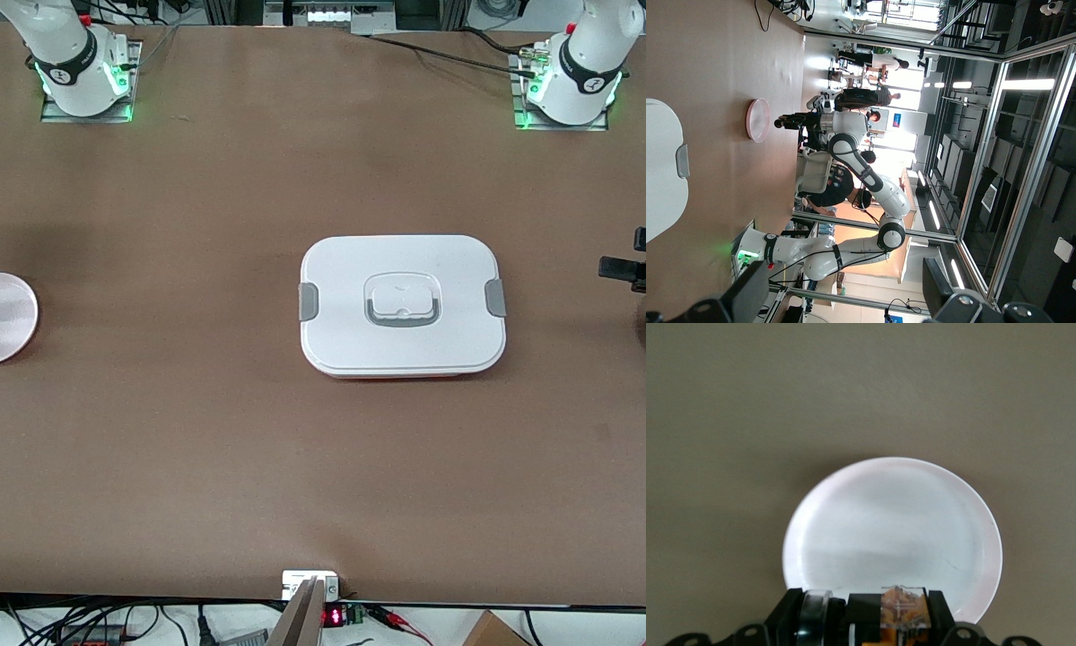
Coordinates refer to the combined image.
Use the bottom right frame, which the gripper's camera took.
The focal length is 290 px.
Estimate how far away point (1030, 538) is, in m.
0.258
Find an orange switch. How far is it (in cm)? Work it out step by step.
Location: (903, 616)
Edges: (880, 623), (927, 640)
Size in pixels = √((927 - 880)² + (640 - 623)²) = 50 px
True size ≈ 2.3 cm
Depth = focal length × true size / size in pixels = 290 × 2.3 / 50 = 13.3 cm
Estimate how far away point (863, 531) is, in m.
0.253
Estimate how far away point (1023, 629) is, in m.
0.278
